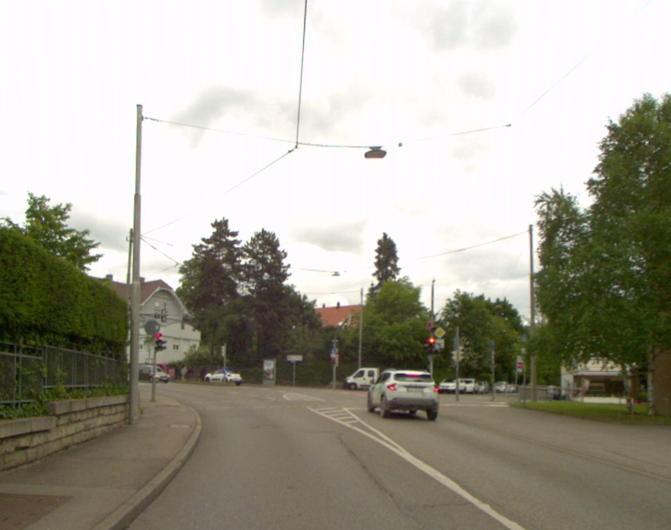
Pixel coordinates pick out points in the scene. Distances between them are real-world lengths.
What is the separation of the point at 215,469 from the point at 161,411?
11.6 m

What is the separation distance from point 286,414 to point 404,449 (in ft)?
30.3

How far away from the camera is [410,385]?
54.9 feet

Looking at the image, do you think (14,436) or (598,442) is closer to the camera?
(14,436)

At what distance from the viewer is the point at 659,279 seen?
18.4m

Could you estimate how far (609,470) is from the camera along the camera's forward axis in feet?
31.2

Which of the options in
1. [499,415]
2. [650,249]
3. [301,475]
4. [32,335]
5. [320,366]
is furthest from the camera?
[320,366]

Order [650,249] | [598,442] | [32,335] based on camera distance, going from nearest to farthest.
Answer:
[32,335]
[598,442]
[650,249]

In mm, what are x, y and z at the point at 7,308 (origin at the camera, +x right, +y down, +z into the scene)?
(-4184, 522, 6406)

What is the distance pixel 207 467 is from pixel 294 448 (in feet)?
8.32

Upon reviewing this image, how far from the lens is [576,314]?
1911cm

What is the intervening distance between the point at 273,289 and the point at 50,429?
155 feet

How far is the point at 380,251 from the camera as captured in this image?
79.2m

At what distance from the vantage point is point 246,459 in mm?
9454

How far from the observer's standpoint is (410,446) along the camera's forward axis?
11.2 metres

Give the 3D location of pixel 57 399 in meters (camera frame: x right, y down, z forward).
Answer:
(-4.54, 2.14, 7.99)

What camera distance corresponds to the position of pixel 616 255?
62.3ft

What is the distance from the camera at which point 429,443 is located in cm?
1210

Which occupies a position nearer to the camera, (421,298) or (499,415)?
(499,415)

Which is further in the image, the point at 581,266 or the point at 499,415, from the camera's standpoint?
the point at 499,415

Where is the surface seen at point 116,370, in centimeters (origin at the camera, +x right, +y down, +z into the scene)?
(-555, 260, 1263)

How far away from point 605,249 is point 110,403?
18626mm

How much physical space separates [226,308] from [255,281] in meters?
4.43
